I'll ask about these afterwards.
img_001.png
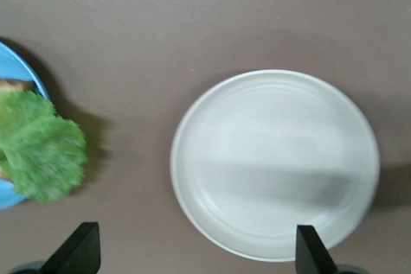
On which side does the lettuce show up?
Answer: Left
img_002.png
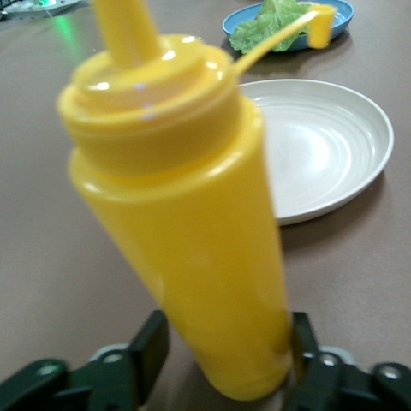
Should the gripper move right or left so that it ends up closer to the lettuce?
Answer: Right
